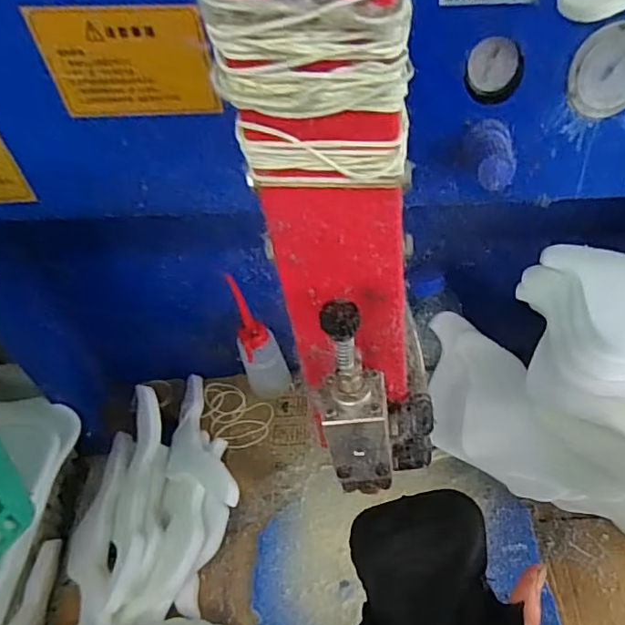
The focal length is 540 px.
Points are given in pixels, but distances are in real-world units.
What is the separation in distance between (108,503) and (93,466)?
0.264 feet

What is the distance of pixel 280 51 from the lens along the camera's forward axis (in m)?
0.207

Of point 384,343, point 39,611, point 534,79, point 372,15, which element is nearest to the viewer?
point 372,15

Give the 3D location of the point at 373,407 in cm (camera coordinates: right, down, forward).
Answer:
(3.4, 5.2, 28.6)

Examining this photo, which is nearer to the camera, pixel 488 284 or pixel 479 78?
pixel 479 78

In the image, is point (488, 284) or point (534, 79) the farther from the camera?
point (488, 284)

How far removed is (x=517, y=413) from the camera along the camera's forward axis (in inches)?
21.63

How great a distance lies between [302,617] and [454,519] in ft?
0.787

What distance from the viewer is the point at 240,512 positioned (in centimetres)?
59.4

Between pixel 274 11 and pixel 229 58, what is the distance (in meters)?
0.024

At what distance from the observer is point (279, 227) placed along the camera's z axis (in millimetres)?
254

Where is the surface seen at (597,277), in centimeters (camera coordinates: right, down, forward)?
(26.7, -3.2, 48.2)

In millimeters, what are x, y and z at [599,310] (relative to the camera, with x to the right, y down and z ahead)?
(260, -2, 460)

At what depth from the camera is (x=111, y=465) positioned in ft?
2.141

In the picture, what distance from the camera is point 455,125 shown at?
41.7 centimetres

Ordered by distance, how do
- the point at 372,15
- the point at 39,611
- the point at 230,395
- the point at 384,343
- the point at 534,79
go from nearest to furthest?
the point at 372,15 < the point at 384,343 < the point at 534,79 < the point at 39,611 < the point at 230,395

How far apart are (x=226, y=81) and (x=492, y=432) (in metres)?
0.453

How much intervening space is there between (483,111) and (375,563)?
0.331 metres

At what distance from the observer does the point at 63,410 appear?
2.072 ft

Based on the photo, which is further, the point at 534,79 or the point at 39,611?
the point at 39,611

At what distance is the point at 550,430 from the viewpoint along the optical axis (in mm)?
488

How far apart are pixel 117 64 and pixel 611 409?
1.456 ft

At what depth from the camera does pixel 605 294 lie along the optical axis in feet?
1.544
